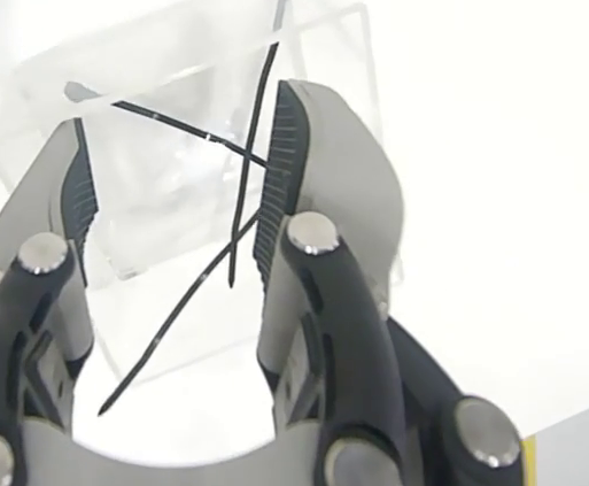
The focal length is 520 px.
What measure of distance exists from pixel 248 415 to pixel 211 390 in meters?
0.029

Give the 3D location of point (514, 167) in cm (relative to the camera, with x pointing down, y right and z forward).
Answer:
(-3.3, 8.4, 22.6)

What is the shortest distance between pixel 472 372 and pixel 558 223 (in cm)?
9.4

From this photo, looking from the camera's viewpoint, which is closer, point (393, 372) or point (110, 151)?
point (393, 372)

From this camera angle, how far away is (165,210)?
0.586 ft

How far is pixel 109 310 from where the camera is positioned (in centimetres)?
19.9

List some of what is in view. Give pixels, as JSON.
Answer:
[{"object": "small clear box", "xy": [356, 24]}]

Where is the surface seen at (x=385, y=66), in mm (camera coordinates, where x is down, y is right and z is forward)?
(-60, 30, 174)

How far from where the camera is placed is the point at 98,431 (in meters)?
0.240

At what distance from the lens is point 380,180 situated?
99 millimetres

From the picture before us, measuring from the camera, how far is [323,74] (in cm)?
16.7

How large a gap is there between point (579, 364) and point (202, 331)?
218 millimetres

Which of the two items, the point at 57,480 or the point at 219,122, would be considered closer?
the point at 57,480

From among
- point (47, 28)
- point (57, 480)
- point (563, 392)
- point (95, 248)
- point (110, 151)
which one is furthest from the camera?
point (563, 392)

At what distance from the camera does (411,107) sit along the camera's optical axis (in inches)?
7.43

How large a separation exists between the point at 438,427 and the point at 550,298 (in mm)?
233

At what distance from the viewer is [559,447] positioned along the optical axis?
6.385 feet

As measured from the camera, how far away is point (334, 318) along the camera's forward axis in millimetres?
80
